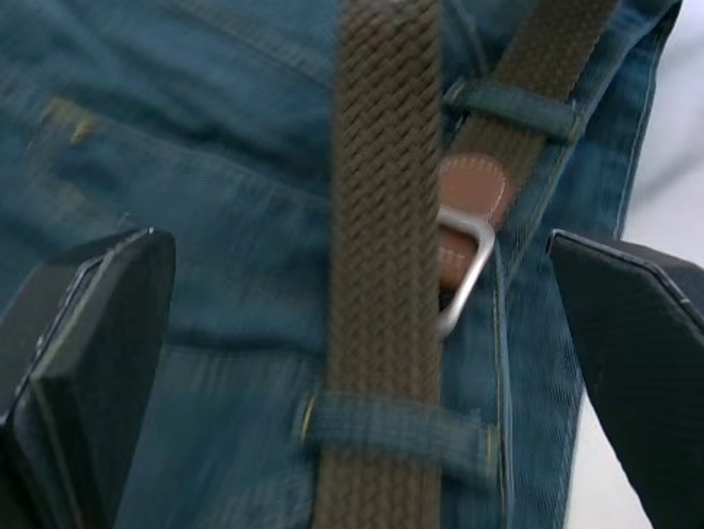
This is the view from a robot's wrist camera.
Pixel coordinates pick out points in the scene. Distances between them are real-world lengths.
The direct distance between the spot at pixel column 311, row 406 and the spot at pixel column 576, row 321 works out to 9 centimeters.
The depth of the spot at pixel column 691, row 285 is 7 centimeters.
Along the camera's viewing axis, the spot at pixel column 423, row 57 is 17 centimeters out.
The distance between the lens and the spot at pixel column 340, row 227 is 17 centimeters.
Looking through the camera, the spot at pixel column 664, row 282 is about 7 centimeters away.
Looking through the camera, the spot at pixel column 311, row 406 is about 17 centimeters away.
